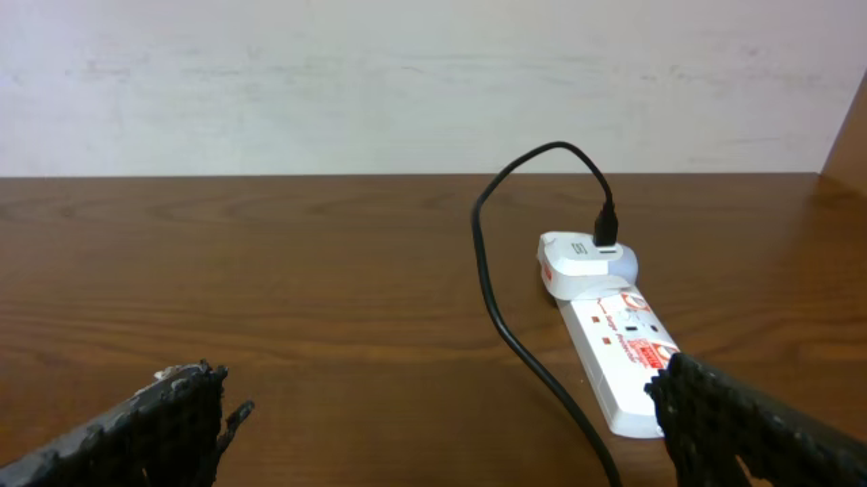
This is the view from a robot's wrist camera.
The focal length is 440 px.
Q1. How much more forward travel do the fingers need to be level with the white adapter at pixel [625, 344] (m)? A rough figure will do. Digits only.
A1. 0.18

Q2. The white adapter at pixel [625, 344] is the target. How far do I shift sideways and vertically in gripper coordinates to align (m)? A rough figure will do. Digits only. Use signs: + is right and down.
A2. +0.13, +0.12

